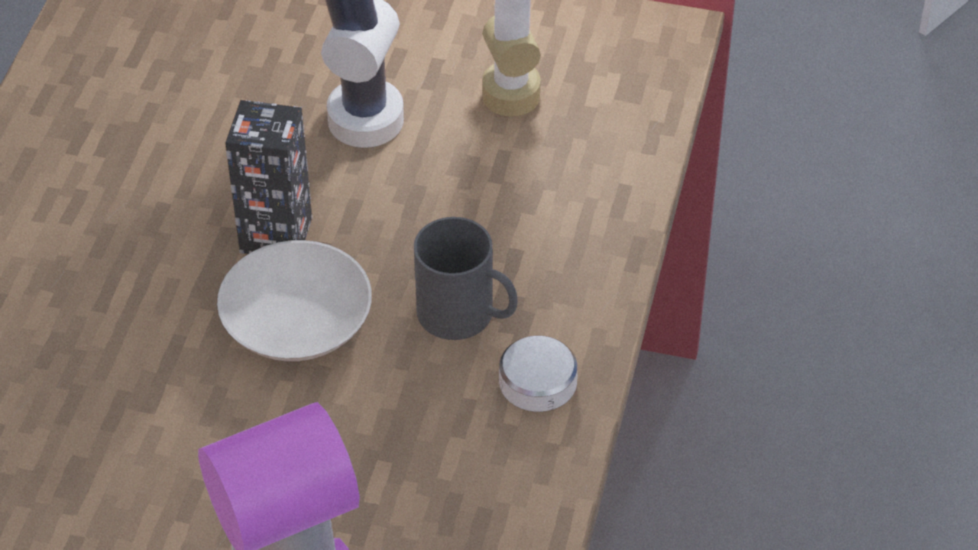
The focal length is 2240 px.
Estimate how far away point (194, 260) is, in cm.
257.0
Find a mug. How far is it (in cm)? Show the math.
Pixel: (462, 292)
Edges: (428, 224), (480, 332)
Span in pixels = sqrt((480 - 428)^2 + (332 - 224)^2) = 120 px
Physical span: about 13.5 cm
Distance from the camera = focal length * physical span / span in pixels = 2240 * 13.5 / 120 = 252.0 cm
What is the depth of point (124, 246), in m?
2.58
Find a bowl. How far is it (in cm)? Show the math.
Pixel: (294, 300)
Edges: (218, 300), (370, 300)
Span in pixels = 370 - 218 = 152 px
Physical span: about 17.0 cm
Distance from the camera = focal length * physical span / span in pixels = 2240 * 17.0 / 152 = 250.5 cm
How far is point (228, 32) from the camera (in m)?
2.82
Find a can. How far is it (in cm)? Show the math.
Pixel: (538, 373)
Edges: (499, 373), (577, 373)
Span in pixels = 577 - 499 = 78 px
Physical span: about 8.4 cm
Distance from the camera = focal length * physical span / span in pixels = 2240 * 8.4 / 78 = 241.2 cm
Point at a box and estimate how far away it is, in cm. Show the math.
Pixel: (268, 175)
Edges: (230, 178), (307, 170)
Span in pixels = sqrt((307 - 230)^2 + (178 - 170)^2) = 77 px
Physical span: about 9.1 cm
Distance from the camera = focal length * physical span / span in pixels = 2240 * 9.1 / 77 = 264.7 cm
